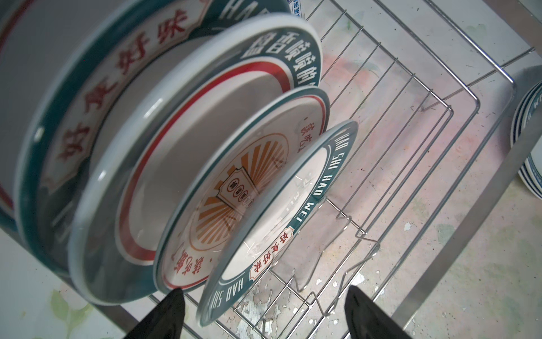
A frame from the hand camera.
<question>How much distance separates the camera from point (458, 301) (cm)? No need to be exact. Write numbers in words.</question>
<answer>twenty-seven centimetres</answer>
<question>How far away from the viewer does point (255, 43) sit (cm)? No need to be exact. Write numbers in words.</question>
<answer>eight centimetres</answer>
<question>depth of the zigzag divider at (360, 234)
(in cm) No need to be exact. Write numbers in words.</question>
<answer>twenty-seven centimetres</answer>
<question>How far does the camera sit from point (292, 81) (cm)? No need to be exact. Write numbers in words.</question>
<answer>thirteen centimetres</answer>
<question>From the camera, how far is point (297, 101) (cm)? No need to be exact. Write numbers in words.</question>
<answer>twelve centimetres</answer>
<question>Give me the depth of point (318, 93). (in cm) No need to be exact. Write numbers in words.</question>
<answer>twelve centimetres</answer>
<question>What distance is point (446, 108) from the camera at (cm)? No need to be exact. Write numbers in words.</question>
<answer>twenty-eight centimetres</answer>
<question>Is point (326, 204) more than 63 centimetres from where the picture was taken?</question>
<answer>nope</answer>
